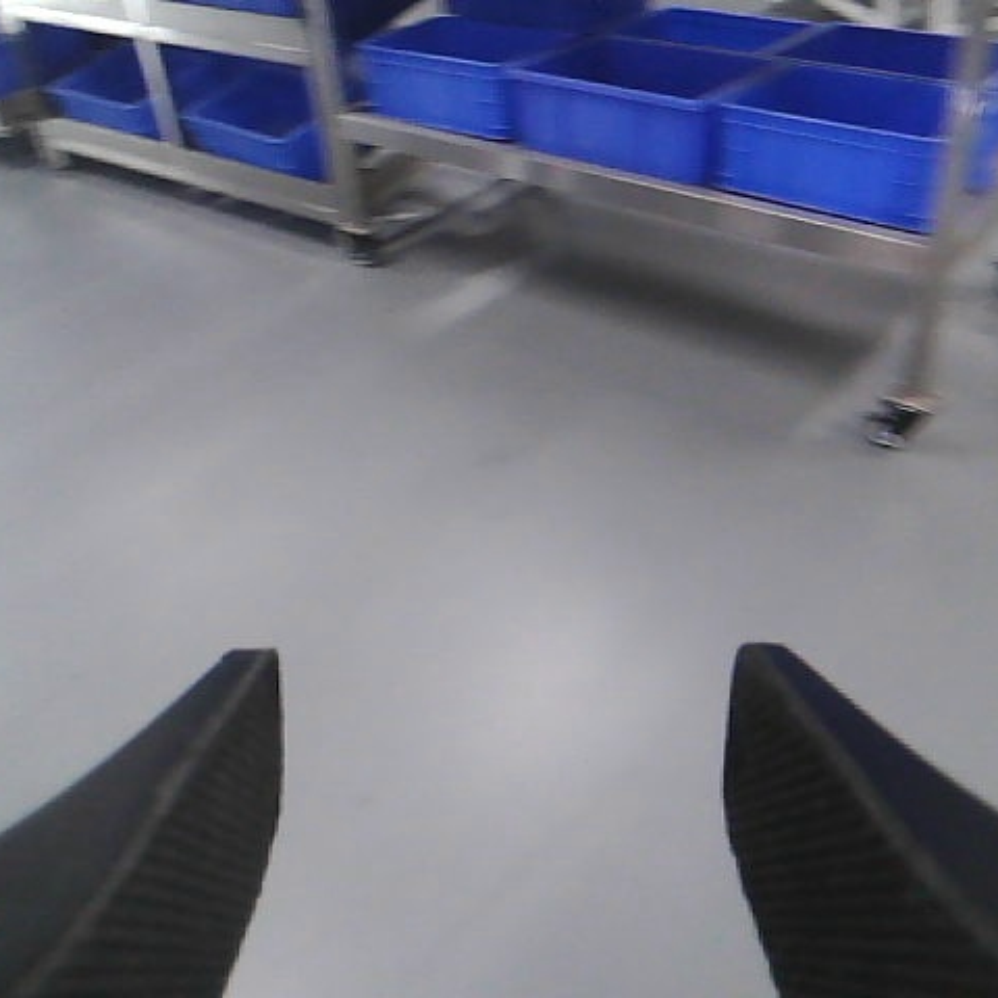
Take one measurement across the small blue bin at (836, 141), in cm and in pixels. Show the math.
Physical span ≈ 40.4 cm
Edges: (722, 121), (944, 160)
Span in pixels = √((944 - 722)² + (160 - 121)²) = 225 px
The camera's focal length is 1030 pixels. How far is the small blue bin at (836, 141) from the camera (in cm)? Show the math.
Distance = focal length · physical span / span in pixels = 1030 · 40.4 / 225 = 184.9 cm
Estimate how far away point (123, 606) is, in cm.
165.5
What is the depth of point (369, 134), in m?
2.458
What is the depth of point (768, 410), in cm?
205.3
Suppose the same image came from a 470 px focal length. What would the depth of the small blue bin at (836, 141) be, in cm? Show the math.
Distance = focal length · physical span / span in pixels = 470 · 40.4 / 225 = 84.4 cm
